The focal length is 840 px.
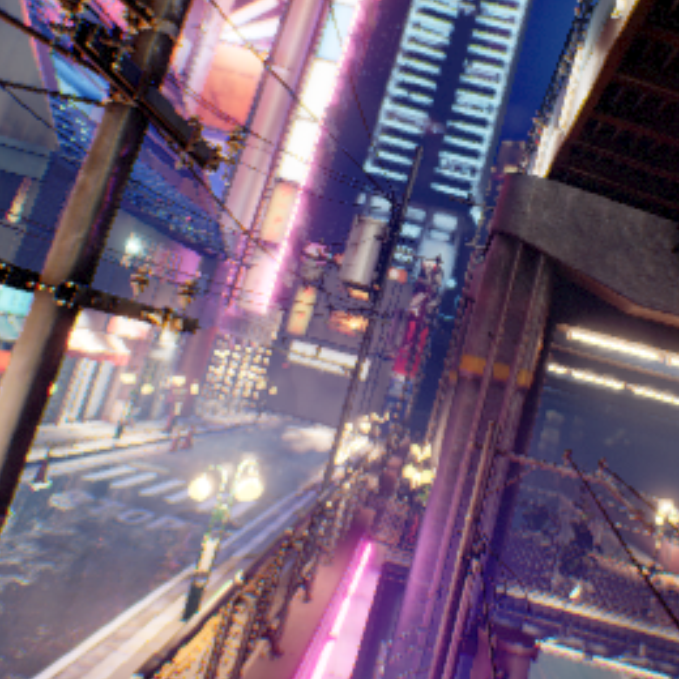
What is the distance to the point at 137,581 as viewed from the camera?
15873 mm

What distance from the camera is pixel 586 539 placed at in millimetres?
22593

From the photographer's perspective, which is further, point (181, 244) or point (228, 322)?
point (228, 322)

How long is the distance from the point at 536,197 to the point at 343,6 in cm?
3039

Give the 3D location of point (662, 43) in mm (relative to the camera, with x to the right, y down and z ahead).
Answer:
(4295, -3956, 10183)

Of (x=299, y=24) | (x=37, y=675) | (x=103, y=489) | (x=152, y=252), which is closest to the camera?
(x=37, y=675)

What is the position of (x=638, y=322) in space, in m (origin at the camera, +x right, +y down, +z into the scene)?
(6.97, -0.47, 18.82)

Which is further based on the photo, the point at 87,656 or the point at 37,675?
the point at 87,656

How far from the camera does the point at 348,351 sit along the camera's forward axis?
6649cm

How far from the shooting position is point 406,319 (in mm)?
36352

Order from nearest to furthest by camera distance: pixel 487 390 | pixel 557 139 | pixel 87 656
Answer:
pixel 87 656, pixel 557 139, pixel 487 390

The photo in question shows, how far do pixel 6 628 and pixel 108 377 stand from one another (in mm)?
22253

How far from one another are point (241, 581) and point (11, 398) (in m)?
4.15

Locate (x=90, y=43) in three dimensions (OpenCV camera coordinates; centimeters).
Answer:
(-91, -111, 309)

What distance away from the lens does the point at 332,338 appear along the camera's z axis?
219 ft

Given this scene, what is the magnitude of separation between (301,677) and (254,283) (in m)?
33.8

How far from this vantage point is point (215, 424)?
42.9 meters

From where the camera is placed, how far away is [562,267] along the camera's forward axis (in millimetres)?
18127

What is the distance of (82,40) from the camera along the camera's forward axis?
3140mm

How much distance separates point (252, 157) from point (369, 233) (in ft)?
77.6

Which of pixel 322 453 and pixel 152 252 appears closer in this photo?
pixel 152 252

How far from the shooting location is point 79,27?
3.10 m

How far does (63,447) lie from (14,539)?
9.41m
